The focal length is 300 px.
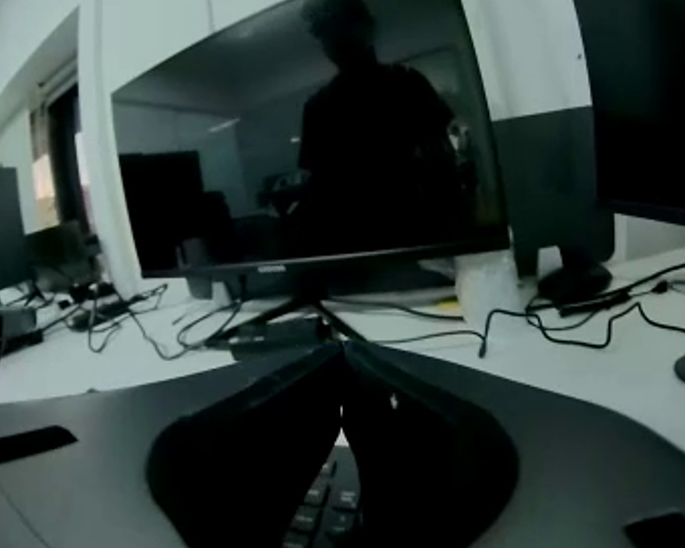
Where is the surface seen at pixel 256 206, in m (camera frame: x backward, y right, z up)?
(-0.404, -0.119, 0.090)

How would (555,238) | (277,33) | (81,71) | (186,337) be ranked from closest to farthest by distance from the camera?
(277,33), (555,238), (186,337), (81,71)

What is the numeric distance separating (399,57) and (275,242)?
286mm

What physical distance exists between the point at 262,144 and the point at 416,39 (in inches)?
9.18

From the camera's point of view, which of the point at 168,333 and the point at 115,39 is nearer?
the point at 168,333

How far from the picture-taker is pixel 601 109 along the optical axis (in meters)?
0.26

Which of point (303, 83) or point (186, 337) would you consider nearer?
point (303, 83)

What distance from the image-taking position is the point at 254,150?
1.231 ft

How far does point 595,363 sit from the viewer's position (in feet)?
0.83

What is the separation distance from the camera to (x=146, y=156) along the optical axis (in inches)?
17.45

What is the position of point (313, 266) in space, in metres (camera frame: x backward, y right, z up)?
(-0.408, -0.039, 0.009)

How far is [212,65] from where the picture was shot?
349 mm

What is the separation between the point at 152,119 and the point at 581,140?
2.212 ft

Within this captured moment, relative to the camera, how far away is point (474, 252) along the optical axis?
336 mm

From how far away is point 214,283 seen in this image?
606 millimetres

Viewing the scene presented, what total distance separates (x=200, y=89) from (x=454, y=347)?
49.1 centimetres

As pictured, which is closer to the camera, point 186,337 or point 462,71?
point 462,71

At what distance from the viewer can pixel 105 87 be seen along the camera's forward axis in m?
0.68

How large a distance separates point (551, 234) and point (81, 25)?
1437mm

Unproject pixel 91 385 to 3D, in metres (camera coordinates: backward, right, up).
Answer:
(-0.392, -0.372, -0.189)

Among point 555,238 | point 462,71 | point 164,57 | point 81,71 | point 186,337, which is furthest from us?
point 81,71

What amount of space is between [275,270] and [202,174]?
183 mm

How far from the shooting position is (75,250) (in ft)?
2.51
